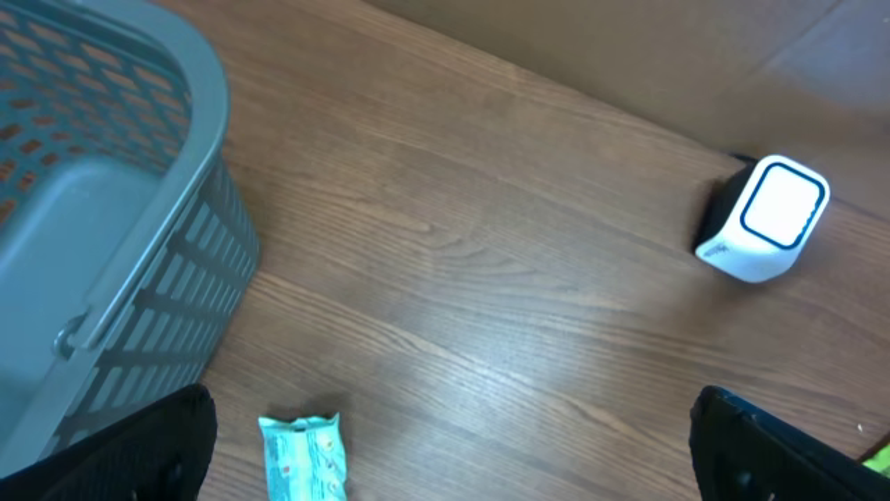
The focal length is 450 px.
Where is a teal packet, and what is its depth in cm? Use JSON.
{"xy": [301, 443], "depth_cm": 41.1}
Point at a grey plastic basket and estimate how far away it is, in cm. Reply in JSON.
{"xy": [131, 245], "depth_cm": 21.3}
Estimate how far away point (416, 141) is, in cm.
54.9
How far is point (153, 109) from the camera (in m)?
0.338
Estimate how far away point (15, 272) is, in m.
0.444
